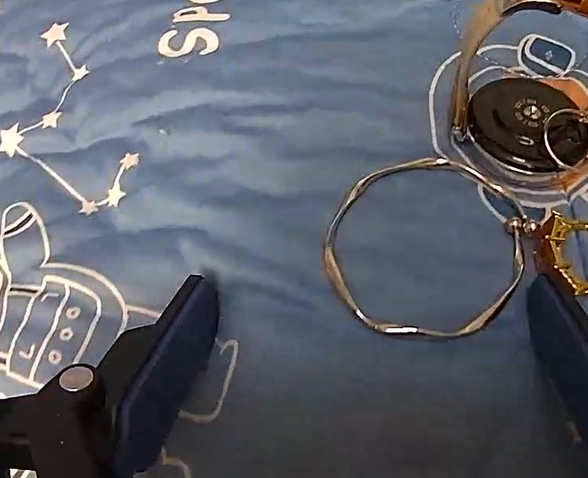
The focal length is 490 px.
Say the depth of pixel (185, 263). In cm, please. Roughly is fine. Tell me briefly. From the viewpoint of this photo, pixel (185, 263) is 13 cm away.
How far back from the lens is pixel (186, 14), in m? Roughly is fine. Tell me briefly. The depth of pixel (186, 14) is 0.18 m.
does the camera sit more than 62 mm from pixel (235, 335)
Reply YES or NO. YES
